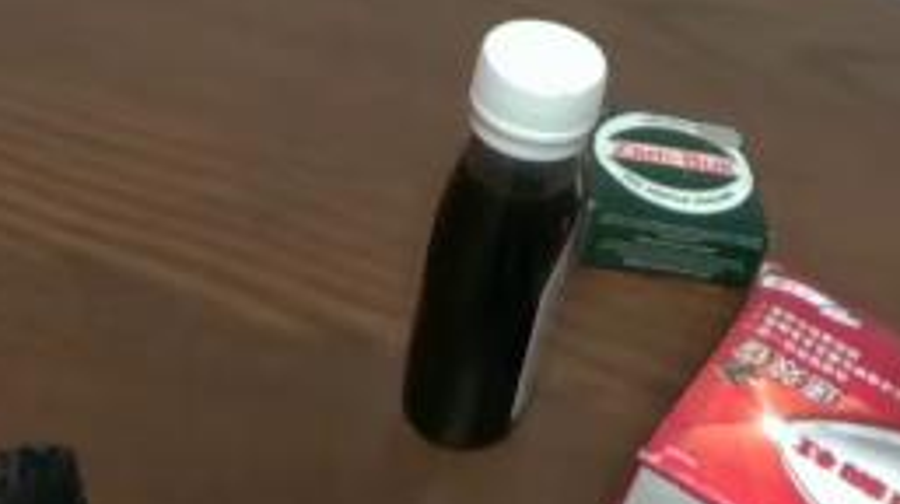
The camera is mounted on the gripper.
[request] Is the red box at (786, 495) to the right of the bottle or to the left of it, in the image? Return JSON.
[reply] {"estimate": "right"}
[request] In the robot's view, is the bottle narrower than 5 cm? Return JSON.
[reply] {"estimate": true}
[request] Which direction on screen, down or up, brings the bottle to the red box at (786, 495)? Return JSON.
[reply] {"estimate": "down"}
